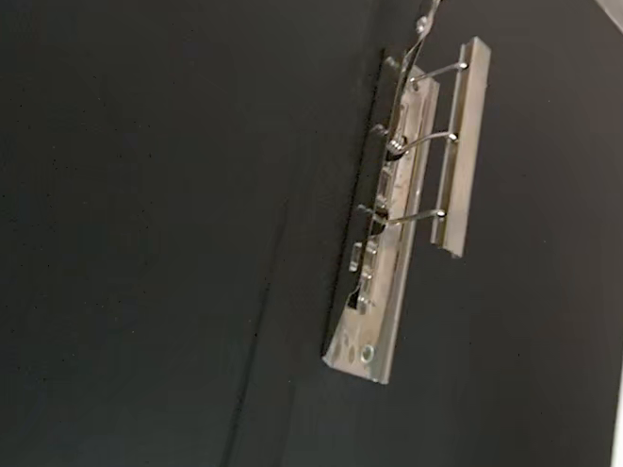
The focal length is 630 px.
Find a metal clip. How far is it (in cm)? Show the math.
Position in the image: (382, 232)
Opposite edges: (371, 157), (472, 177)
Span in the image = √((472 - 371)² + (177 - 157)²) = 103 px
Actual span ≈ 3.2 cm
Depth = focal length × actual span / span in the image = 630 × 3.2 / 103 = 19.6 cm
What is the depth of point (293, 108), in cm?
17.7
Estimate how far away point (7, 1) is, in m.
0.13
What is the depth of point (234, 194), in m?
0.16
